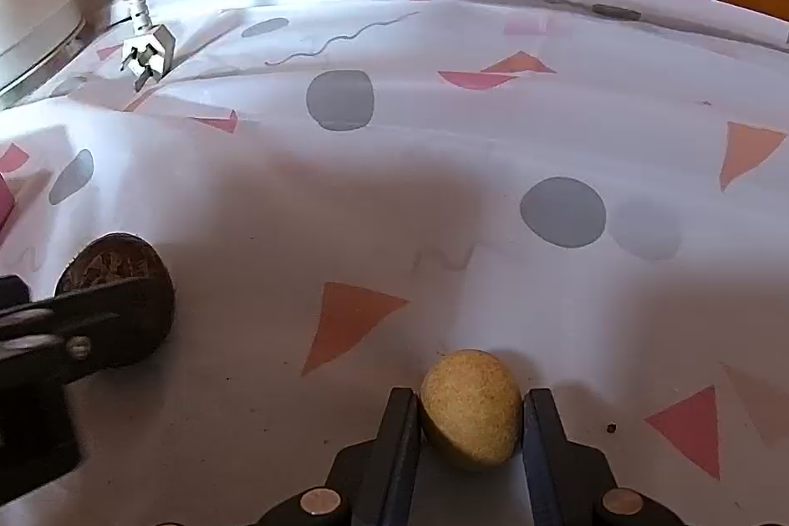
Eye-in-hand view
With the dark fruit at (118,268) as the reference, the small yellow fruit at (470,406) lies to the right in the picture.
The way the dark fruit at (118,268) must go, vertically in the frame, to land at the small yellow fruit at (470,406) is down.
